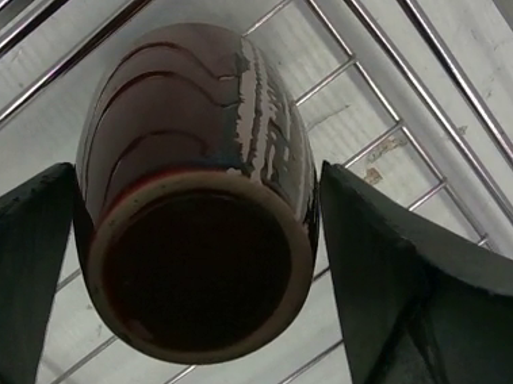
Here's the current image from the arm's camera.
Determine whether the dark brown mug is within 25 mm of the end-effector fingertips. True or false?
False
